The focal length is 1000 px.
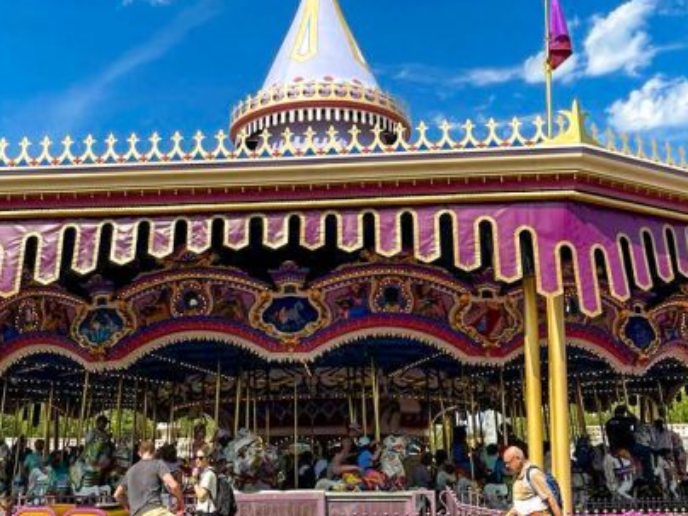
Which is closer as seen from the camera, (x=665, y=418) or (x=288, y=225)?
(x=288, y=225)

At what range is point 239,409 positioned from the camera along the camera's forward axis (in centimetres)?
2116

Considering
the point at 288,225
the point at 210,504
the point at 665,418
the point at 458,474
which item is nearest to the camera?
the point at 210,504

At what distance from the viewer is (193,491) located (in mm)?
15715

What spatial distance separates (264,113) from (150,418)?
26.2 feet

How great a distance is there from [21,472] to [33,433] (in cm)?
1405

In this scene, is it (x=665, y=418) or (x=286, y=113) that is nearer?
(x=286, y=113)

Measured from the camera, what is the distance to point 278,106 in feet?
69.1

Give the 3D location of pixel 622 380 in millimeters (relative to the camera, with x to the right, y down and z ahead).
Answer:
(6592, 2903, 24027)

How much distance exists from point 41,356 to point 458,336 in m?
8.01

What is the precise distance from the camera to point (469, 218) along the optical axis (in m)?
14.6

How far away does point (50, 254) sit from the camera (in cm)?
1479

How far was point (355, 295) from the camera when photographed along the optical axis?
17.3 meters

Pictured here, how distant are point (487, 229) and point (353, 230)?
2180mm

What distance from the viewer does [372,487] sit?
15627mm

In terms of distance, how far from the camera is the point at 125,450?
1992 centimetres

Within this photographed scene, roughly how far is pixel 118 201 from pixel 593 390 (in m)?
15.7

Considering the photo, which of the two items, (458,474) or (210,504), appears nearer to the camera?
(210,504)

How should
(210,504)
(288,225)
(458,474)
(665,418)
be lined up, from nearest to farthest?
1. (210,504)
2. (288,225)
3. (458,474)
4. (665,418)

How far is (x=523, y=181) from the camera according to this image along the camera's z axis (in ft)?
47.6

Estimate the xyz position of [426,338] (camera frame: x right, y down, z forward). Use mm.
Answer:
(1440, 1397, 17621)

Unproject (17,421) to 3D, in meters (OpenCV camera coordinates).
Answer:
(-9.03, 4.52, 27.62)

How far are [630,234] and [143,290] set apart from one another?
8.16 m
